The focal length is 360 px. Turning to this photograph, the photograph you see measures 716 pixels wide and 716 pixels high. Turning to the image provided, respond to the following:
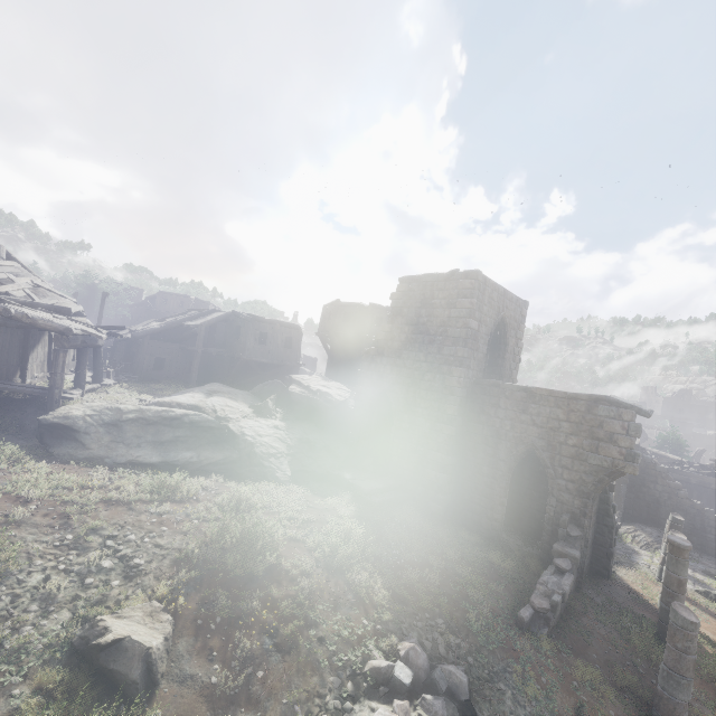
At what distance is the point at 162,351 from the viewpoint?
2519 cm

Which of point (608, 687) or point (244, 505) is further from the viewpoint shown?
point (244, 505)

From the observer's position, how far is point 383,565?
998cm

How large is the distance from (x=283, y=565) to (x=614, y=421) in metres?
11.4

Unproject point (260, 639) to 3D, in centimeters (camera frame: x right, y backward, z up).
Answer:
(-191, -698, -549)

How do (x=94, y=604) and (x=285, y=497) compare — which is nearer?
(x=94, y=604)

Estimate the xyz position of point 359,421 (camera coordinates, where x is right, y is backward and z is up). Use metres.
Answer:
(0.09, -18.73, -3.31)

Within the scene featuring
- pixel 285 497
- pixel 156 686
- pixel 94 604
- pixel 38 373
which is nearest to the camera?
pixel 156 686

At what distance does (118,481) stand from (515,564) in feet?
43.3

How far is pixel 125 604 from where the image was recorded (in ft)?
22.3

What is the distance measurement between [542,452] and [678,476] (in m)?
22.7

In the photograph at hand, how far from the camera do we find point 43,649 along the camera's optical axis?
5.88 m

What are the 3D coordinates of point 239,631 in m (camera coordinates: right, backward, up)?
(-2.32, -7.05, -5.39)

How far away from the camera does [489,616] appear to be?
928cm

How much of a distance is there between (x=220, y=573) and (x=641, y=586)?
17.1 meters

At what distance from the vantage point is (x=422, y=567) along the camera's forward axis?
10617mm

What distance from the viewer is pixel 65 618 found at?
643 cm

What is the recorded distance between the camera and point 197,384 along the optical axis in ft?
82.4

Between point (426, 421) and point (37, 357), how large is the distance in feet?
58.7

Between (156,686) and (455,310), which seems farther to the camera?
(455,310)

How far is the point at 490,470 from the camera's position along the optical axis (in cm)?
1479

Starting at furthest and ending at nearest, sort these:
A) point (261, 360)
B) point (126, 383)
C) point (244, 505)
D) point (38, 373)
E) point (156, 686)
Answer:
point (261, 360) → point (126, 383) → point (38, 373) → point (244, 505) → point (156, 686)

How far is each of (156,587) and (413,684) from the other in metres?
5.46
